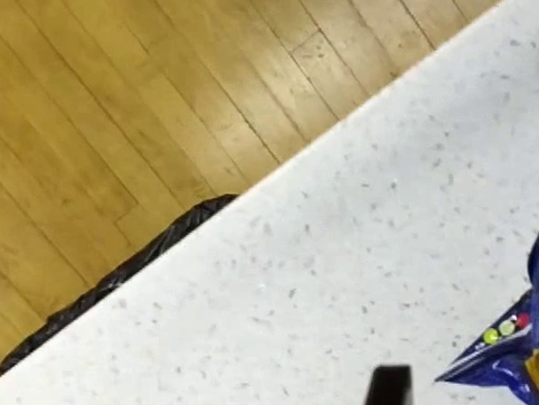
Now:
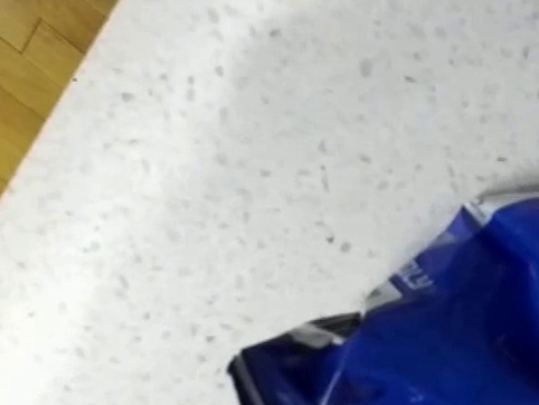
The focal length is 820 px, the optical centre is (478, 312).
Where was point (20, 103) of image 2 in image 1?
out of view
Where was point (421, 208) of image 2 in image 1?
out of view
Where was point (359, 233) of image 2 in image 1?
out of view
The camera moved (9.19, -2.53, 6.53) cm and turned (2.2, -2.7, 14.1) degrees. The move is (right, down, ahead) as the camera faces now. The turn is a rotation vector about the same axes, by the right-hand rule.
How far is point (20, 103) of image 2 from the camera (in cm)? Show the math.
Match in image 1: out of view, so can't triangulate
Estimated depth ≈ 113.6 cm
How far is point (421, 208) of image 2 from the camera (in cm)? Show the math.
Match in image 1: out of view, so can't triangulate
Estimated depth ≈ 20.8 cm
